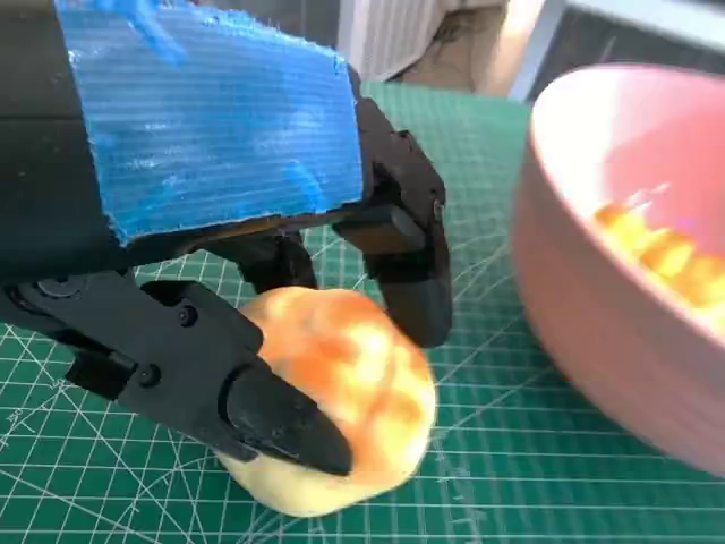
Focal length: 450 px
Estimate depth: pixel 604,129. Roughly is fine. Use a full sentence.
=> The distance from the camera to pixel 604,129 is 219 millimetres.
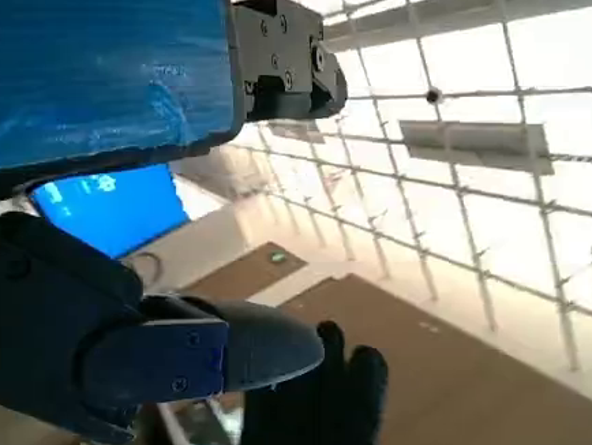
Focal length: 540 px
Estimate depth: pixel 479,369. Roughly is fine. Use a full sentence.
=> The distance from the camera to pixel 479,369 is 2710 millimetres.
